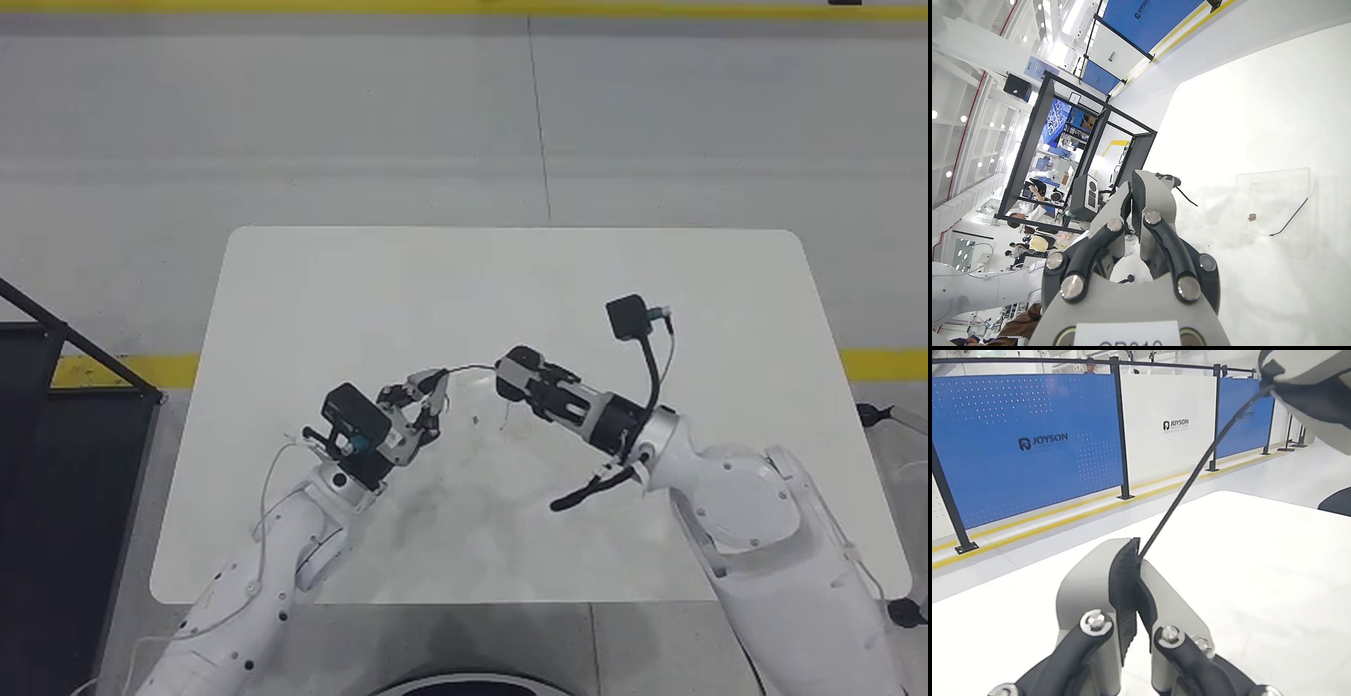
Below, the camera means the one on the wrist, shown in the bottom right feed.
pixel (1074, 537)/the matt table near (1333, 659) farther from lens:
pixel (1074, 537)
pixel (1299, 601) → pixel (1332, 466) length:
12 feet
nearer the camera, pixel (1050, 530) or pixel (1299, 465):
pixel (1050, 530)
